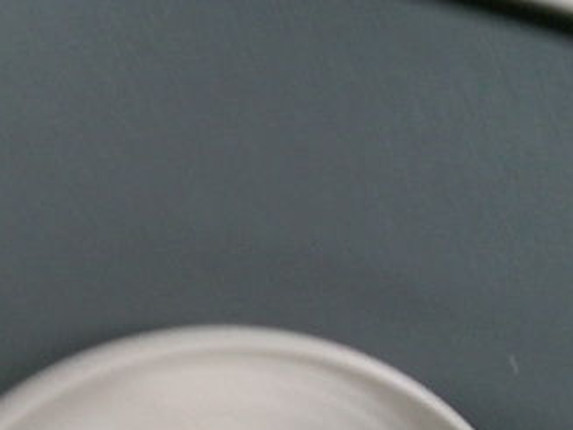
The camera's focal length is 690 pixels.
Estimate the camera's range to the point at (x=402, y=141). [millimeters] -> The estimated depth of the point at (x=402, y=141) from the camera is 216 mm.
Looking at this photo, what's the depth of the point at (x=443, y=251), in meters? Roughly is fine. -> The camera sees the point at (x=443, y=251) at a depth of 0.22 m.
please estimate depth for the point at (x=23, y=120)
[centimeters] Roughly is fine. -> The estimated depth of the point at (x=23, y=120) from the camera is 20 cm.
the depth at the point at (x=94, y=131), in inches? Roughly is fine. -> The point at (x=94, y=131) lies at roughly 8 in from the camera.
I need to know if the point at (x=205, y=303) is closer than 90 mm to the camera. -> no
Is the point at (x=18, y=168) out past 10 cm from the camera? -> yes
